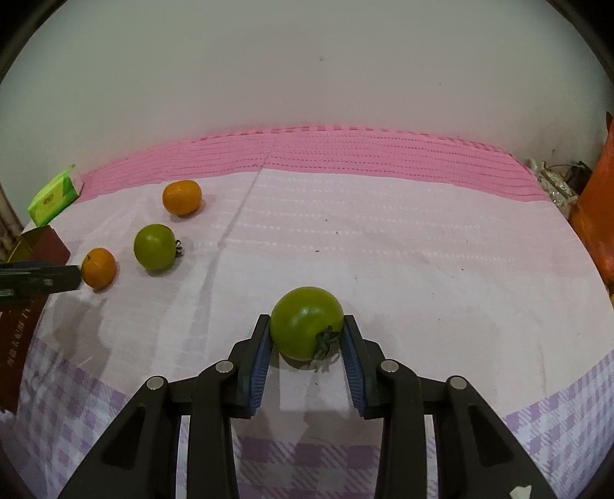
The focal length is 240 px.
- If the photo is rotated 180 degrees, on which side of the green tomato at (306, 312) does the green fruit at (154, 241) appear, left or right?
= right
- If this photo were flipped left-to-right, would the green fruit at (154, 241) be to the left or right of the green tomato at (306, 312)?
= right
